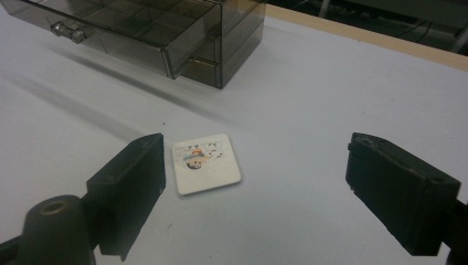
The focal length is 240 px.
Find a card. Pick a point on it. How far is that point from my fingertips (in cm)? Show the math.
Where the fingertips would meet: pixel (252, 146), depth ≈ 11.2 cm
Card: pixel (206, 163), depth ≈ 22.8 cm
Ahead = object depth - fingertip depth = 22.8 - 11.2 = 11.6 cm
Right of the fingertips ≈ -3.4 cm
Down from the fingertips ≈ 2.4 cm
Total distance = √(ahead² + right² + down²) = √(11.6² + (-3.4)² + 2.4²) = 12.3 cm
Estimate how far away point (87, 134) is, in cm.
24.9
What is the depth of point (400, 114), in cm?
28.1
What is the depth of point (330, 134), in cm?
25.9
